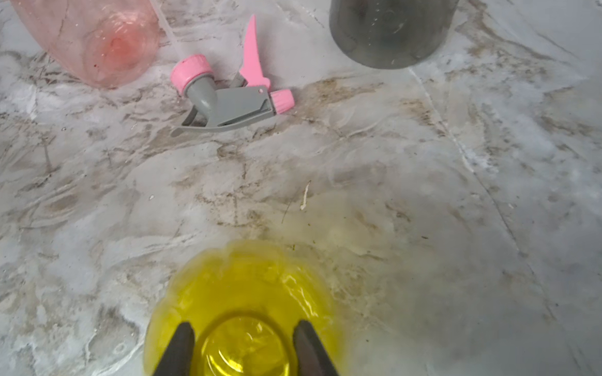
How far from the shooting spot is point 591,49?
253 mm

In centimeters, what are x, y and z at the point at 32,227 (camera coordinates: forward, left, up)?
(24.0, 20.4, -2.9)

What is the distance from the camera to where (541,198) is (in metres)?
0.232

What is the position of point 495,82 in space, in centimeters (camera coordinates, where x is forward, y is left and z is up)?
(25.1, -12.7, 6.7)

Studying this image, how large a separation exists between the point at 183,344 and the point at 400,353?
0.528 feet

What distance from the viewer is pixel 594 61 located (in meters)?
0.251

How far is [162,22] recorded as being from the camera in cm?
27.7

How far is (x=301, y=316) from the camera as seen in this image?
4.36 inches

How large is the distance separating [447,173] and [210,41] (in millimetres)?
199

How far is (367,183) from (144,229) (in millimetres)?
156

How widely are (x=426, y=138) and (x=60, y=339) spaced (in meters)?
0.273

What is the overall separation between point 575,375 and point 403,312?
81 mm

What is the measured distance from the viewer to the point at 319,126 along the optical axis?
24.9 cm

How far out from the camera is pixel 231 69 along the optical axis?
0.868 ft

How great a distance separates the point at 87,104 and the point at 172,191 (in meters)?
0.113

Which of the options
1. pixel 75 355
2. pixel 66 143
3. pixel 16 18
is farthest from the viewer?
pixel 16 18

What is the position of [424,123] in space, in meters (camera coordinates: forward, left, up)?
(0.246, -0.081, 0.042)

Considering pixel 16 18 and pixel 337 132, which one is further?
pixel 16 18

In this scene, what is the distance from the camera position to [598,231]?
0.743ft

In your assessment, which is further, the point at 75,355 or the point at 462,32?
the point at 462,32

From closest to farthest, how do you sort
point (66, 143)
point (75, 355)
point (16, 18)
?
point (75, 355) < point (66, 143) < point (16, 18)

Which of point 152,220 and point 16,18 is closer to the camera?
point 152,220

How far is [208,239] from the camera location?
0.765 ft
